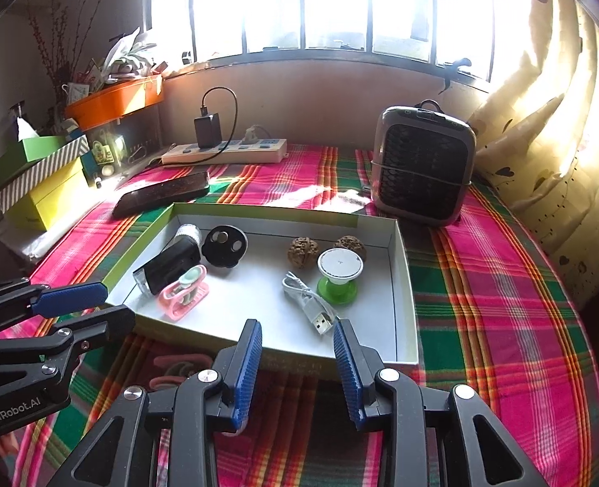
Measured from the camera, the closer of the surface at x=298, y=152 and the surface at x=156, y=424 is the surface at x=156, y=424.
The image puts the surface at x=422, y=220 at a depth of 27.9 centimeters.
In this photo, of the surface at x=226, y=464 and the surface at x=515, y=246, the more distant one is the surface at x=515, y=246.
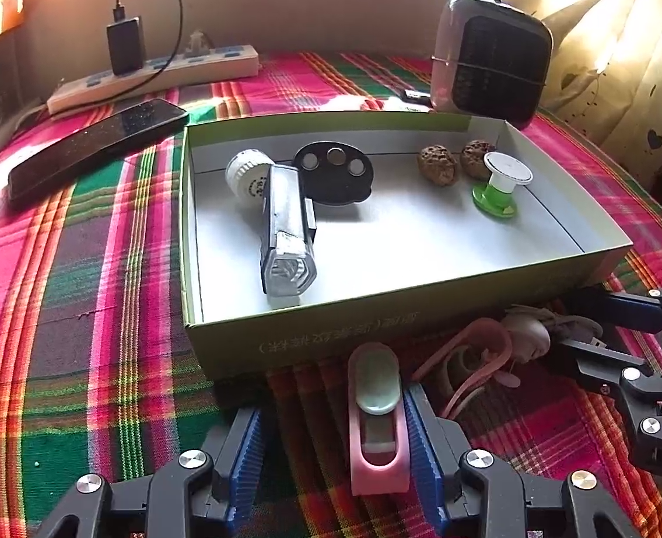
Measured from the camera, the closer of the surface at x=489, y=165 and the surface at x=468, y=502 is the surface at x=468, y=502.
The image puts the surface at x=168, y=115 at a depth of 25.4 centimeters.
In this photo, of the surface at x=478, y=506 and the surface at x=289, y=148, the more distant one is the surface at x=289, y=148.
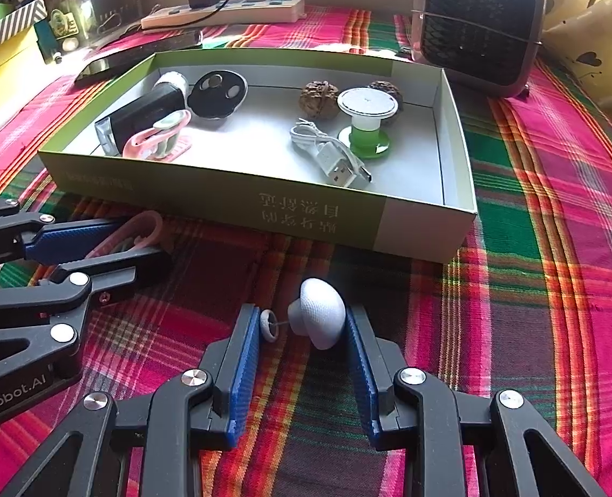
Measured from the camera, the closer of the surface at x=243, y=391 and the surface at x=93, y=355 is the surface at x=243, y=391.
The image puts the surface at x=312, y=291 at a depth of 11.3 centimeters.
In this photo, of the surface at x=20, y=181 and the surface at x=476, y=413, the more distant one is the surface at x=20, y=181.
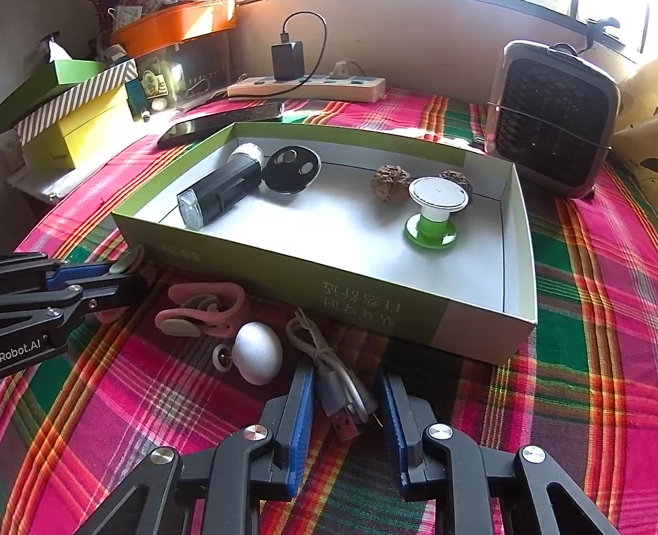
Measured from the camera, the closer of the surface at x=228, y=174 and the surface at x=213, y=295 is the surface at x=213, y=295.
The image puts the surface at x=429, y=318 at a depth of 11.6 centimeters.
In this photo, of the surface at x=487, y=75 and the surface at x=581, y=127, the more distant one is the surface at x=487, y=75.
